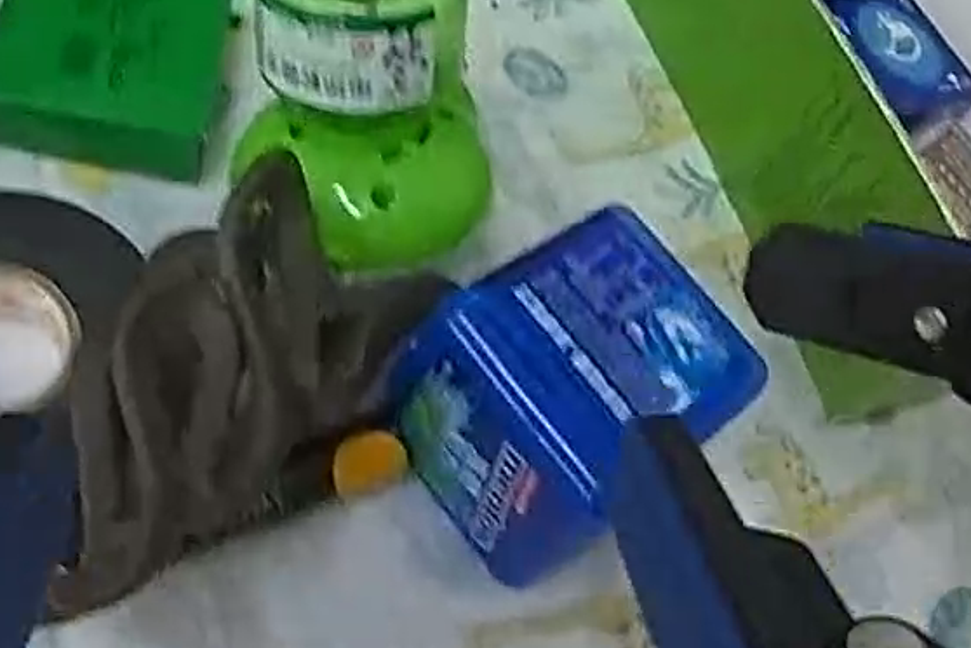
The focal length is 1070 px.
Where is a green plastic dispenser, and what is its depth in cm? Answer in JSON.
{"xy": [366, 91], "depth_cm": 21.0}
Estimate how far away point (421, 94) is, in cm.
21.6
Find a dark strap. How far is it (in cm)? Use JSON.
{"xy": [214, 384], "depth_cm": 17.9}
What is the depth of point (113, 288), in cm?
22.2
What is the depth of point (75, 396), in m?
0.201
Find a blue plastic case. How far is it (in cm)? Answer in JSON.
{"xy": [571, 391], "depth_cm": 18.9}
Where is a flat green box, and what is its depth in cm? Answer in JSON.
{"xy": [103, 60], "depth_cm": 25.6}
